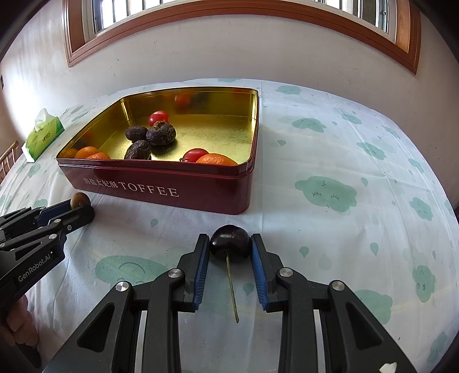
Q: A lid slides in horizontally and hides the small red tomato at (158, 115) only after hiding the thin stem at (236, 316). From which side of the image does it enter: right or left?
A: right
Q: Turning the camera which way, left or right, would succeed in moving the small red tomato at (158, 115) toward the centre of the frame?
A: left
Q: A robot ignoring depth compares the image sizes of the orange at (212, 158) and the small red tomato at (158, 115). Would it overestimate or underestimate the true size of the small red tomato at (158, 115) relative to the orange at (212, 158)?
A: underestimate
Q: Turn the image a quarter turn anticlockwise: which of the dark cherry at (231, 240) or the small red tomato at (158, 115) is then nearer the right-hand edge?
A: the dark cherry
